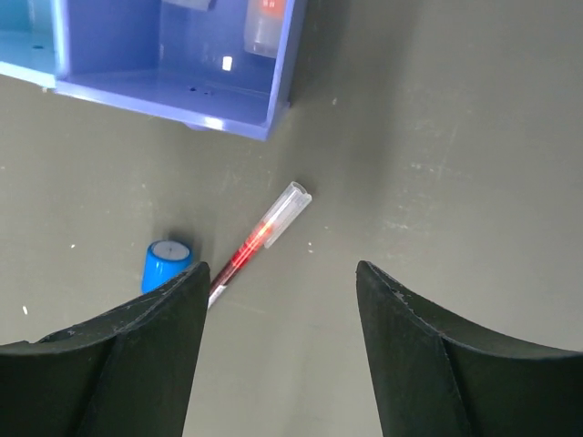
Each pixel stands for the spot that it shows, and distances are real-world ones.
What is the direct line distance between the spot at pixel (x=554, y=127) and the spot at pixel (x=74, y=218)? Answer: About 288 millimetres.
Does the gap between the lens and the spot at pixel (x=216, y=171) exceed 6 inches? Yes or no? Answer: Yes.
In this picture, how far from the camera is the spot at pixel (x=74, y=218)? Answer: About 241 millimetres.
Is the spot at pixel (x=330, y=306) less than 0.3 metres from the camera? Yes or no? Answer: Yes.
